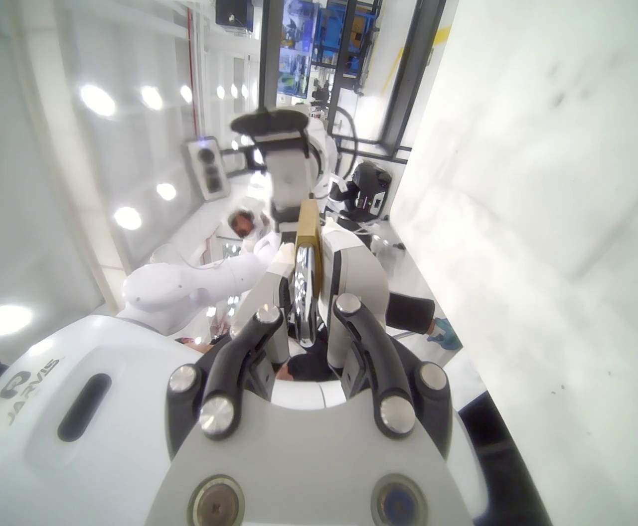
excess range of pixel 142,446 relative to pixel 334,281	0.12 metres
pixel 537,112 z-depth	0.21 metres
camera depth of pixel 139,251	4.26 metres
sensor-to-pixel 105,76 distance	3.18 metres
